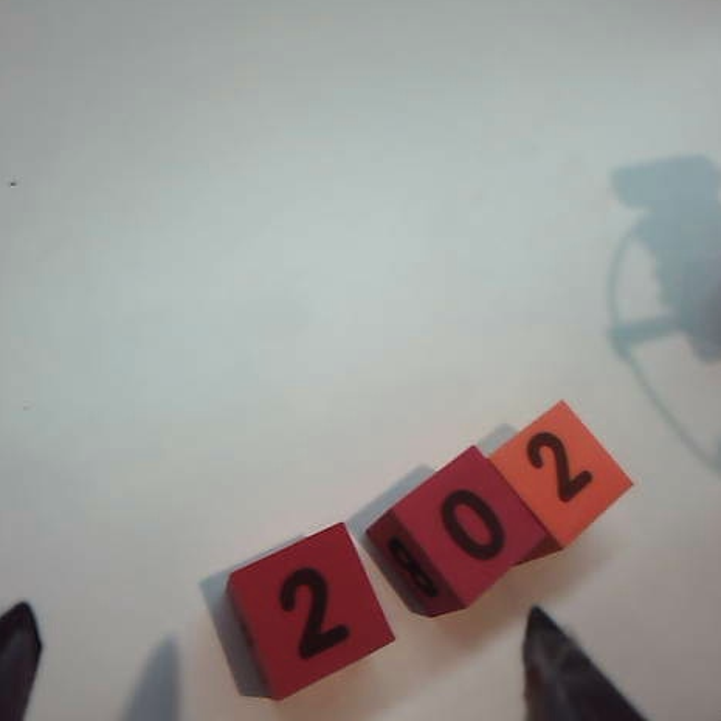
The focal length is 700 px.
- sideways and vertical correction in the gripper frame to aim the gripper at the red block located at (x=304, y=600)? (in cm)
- left: 0.9 cm; down: 14.1 cm
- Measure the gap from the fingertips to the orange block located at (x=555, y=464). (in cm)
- roughly 24.6 cm
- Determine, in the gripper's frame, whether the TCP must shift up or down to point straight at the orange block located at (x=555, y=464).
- down
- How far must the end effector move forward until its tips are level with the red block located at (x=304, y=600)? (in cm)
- roughly 13.0 cm
